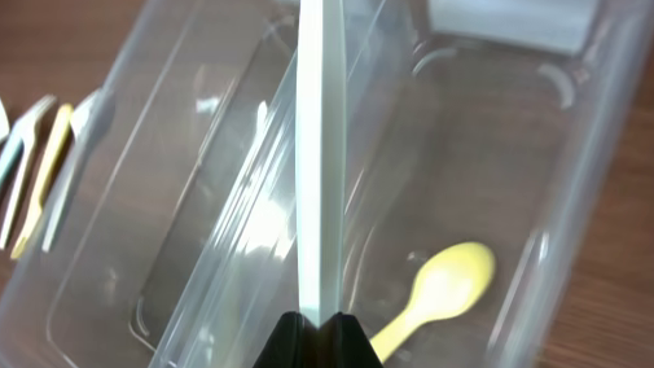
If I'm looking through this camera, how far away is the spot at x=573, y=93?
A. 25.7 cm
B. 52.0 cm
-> A.
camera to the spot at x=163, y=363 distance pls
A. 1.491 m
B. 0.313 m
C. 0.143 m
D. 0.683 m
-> B.
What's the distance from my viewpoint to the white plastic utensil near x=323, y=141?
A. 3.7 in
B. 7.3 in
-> A.
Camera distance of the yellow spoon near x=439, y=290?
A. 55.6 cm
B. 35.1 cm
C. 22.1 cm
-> C.
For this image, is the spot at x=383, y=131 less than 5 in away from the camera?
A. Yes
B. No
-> B.
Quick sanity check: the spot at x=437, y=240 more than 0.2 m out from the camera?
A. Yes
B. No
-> A.
